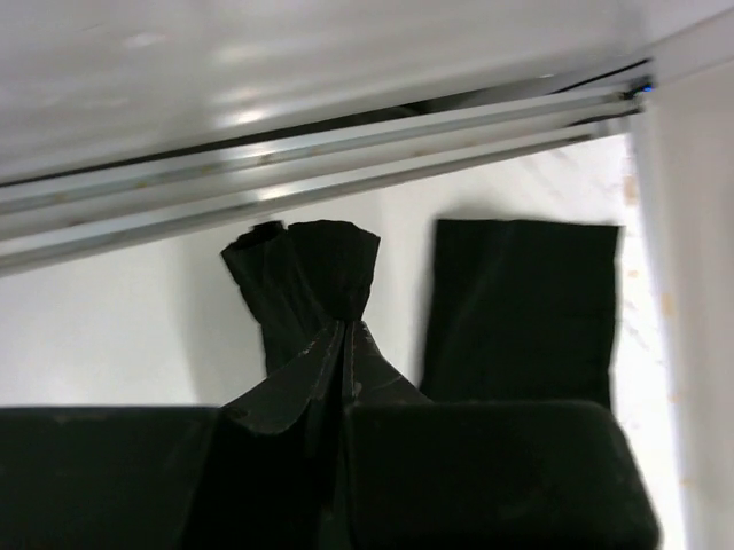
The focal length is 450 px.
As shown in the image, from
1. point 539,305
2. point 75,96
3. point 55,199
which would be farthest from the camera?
point 539,305

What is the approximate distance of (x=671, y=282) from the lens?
474 millimetres

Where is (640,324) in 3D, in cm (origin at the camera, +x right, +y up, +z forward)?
(28.4, -4.6, 46.8)

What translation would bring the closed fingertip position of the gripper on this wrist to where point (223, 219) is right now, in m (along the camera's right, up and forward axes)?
(-0.107, 0.064, 0.195)

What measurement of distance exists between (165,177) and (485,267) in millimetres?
279

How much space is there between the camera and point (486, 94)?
1.462 ft

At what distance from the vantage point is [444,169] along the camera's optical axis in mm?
406

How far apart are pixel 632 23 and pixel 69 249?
0.491 meters

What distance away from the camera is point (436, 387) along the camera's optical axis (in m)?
0.387

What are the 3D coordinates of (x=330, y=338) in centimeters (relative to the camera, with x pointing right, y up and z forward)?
(-1.1, -1.6, 12.2)

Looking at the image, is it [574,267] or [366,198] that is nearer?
[366,198]

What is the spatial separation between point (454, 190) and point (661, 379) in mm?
321

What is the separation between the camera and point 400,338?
0.380 meters

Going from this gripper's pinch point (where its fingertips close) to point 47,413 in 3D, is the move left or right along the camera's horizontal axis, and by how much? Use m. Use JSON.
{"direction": "left", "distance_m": 0.018}

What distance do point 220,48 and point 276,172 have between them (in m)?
0.109

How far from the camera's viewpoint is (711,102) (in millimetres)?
395

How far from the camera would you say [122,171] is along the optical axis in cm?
34.8

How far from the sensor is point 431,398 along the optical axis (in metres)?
0.387

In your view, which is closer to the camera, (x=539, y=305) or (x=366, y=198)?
(x=366, y=198)

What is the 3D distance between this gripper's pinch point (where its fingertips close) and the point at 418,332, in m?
0.242

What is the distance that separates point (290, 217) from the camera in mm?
347

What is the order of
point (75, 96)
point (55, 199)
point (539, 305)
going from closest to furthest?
point (75, 96) → point (55, 199) → point (539, 305)

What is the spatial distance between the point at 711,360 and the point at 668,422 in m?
0.085

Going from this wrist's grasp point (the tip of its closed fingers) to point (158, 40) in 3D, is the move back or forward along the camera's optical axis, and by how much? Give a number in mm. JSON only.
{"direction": "forward", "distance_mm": 117}

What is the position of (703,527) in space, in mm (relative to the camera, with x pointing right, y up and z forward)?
(389, -287, 519)

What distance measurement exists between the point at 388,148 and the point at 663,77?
0.279 meters
